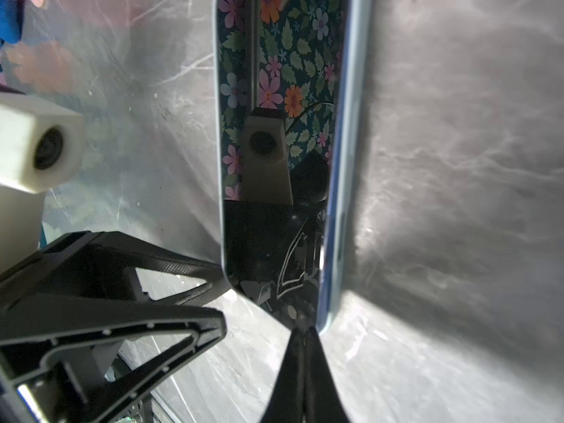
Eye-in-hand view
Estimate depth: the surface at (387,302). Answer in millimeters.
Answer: 100 millimeters
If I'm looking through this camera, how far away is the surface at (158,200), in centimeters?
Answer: 19.8 centimeters
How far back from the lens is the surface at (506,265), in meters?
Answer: 0.072 meters
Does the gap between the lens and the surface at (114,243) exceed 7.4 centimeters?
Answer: yes
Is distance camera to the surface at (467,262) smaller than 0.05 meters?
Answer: no
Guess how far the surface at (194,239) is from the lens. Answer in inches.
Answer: 7.1 inches
